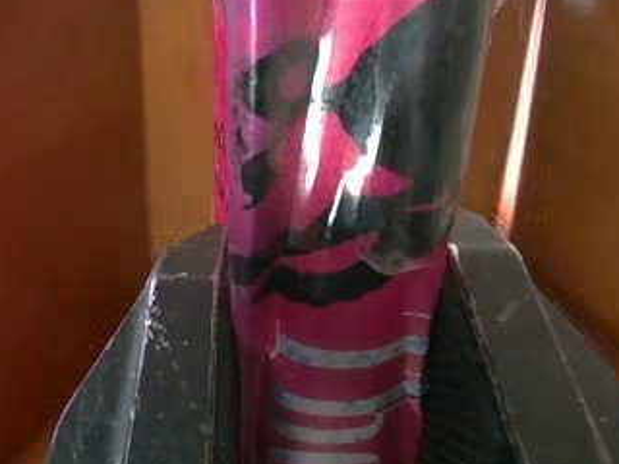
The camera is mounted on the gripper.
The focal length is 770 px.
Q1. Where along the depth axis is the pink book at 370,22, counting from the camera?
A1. Roughly 60 millimeters

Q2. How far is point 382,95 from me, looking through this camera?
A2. Roughly 61 millimeters

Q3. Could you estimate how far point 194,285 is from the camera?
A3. Roughly 75 millimeters

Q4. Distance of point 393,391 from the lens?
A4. Roughly 75 millimeters

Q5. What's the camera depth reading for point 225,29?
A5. Roughly 64 millimeters

